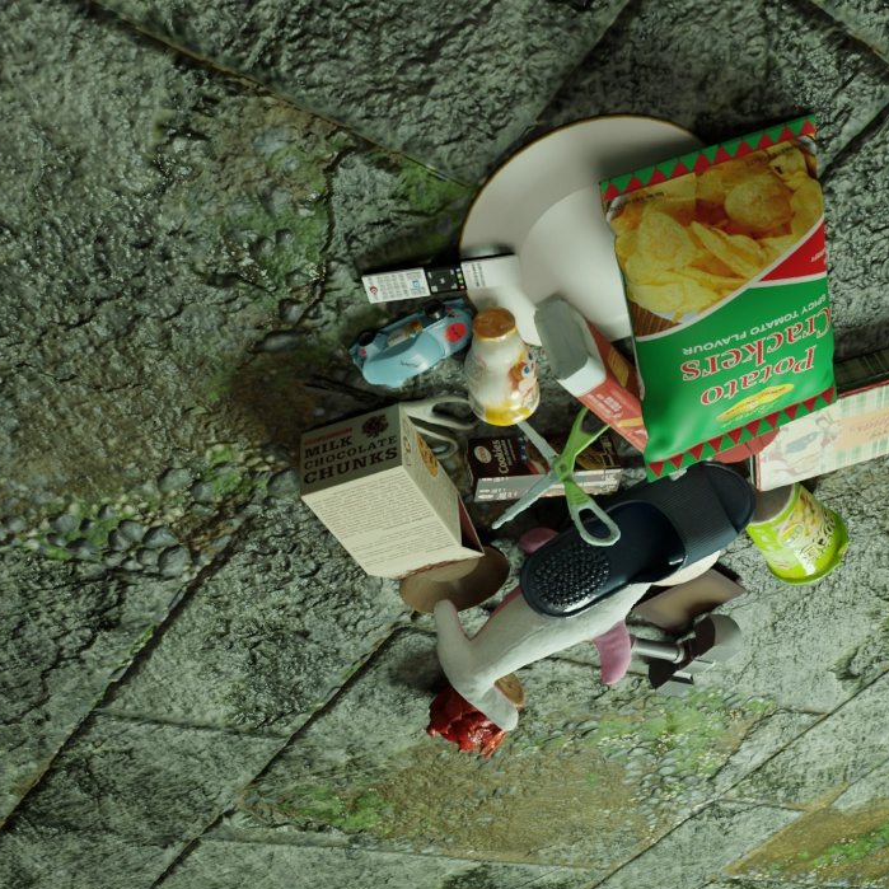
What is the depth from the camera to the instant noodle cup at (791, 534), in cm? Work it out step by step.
Opposite edges: (747, 534), (849, 534)
True size across the line of sight ~ 10.8 cm
Apparent size = 849 - 747 = 102 px
Focal length ~ 1170 px
Depth = focal length * true size / apparent size = 1170 * 10.8 / 102 = 123.9 cm
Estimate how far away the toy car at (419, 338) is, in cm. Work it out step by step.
Opposite edges: (353, 363), (473, 311)
True size across the line of sight ~ 10.9 cm
Apparent size = sqrt((473 - 353)**2 + (363 - 311)**2) = 131 px
Depth = focal length * true size / apparent size = 1170 * 10.9 / 131 = 97.4 cm
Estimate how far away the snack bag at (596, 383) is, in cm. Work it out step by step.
Opposite edges: (533, 315), (646, 429)
True size across the line of sight ~ 13.9 cm
Apparent size = sqrt((646 - 533)**2 + (429 - 315)**2) = 161 px
Depth = focal length * true size / apparent size = 1170 * 13.9 / 161 = 101.0 cm
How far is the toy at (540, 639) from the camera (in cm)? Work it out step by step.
Opposite edges: (478, 712), (645, 583)
True size across the line of sight ~ 22.1 cm
Apparent size = sqrt((645 - 478)**2 + (712 - 583)**2) = 211 px
Depth = focal length * true size / apparent size = 1170 * 22.1 / 211 = 122.5 cm
